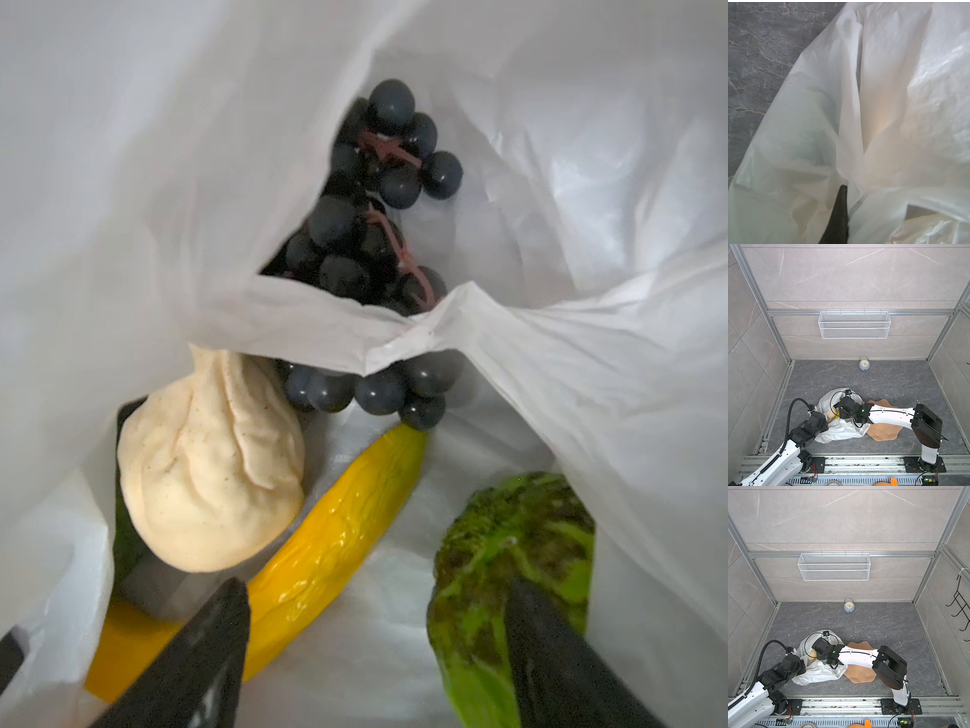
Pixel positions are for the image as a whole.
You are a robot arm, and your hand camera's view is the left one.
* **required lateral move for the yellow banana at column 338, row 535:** Left.
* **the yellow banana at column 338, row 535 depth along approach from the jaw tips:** 44 mm.
